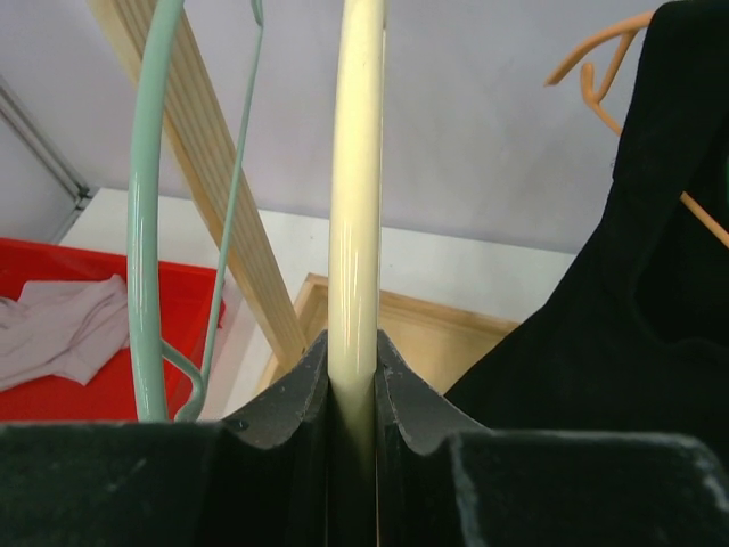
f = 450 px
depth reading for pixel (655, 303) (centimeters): 28.9
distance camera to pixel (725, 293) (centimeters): 25.5
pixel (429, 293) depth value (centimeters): 68.2
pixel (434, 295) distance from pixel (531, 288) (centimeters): 14.8
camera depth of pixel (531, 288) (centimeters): 67.8
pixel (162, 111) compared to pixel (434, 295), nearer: pixel (162, 111)
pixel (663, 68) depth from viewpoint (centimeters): 24.1
